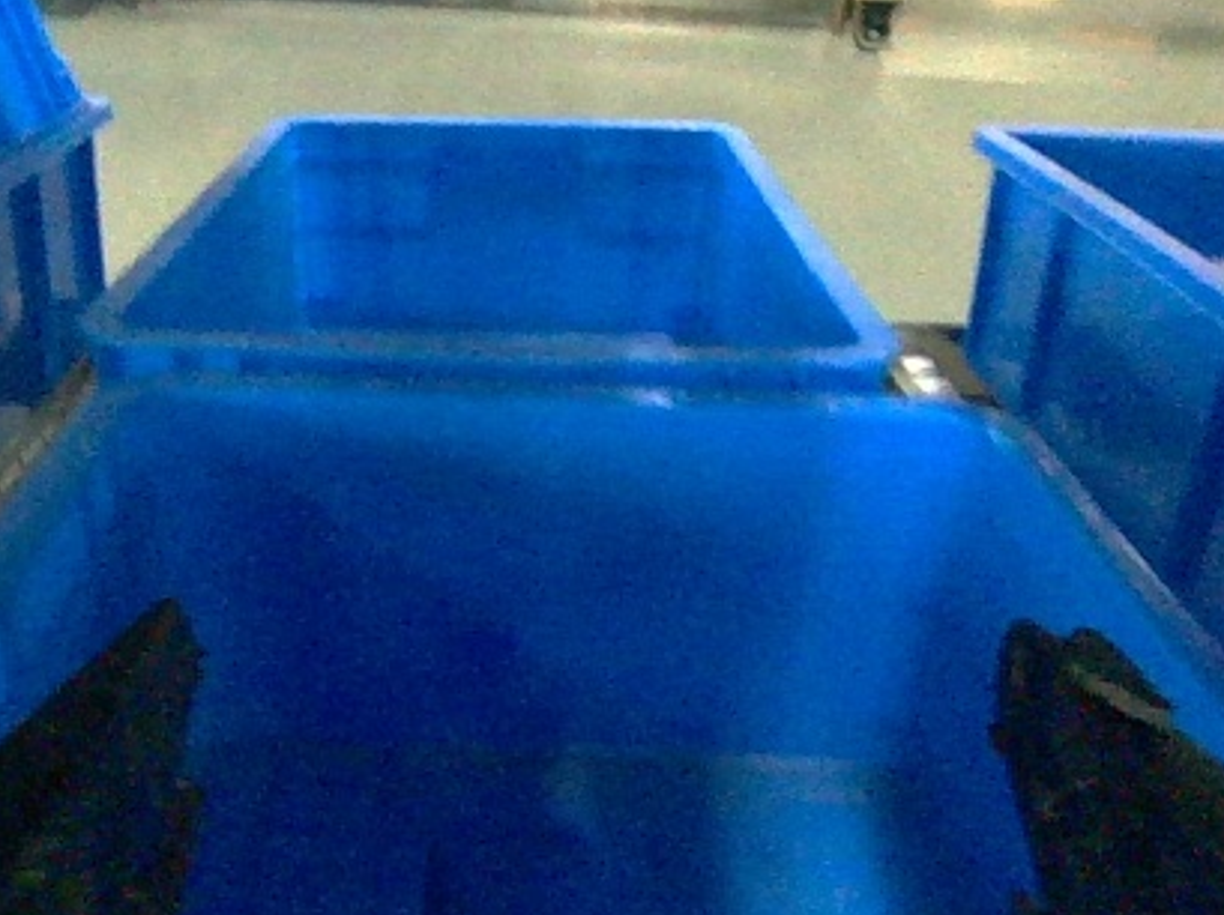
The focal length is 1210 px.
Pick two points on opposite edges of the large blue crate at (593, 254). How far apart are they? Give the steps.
Real span ≈ 32.0 cm
Endpoints: (155, 245), (835, 260)
Apparent span = √((835 - 155)² + (260 - 245)²) = 680 px
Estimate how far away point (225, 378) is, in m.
0.425
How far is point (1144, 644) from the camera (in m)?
0.322
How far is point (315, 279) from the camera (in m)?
0.871
